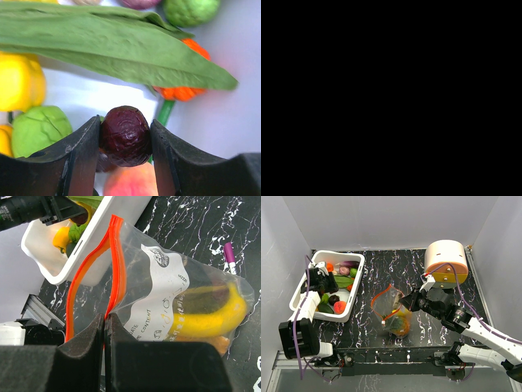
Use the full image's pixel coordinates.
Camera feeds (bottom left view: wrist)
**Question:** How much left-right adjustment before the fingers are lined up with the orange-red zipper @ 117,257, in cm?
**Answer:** 1.1 centimetres to the right.

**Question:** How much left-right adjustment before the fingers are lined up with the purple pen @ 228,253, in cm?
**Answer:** 22.6 centimetres to the right.

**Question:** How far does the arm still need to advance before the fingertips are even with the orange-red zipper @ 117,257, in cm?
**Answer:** 3.9 centimetres.

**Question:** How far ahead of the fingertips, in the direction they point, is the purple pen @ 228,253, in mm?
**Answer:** 188 millimetres.

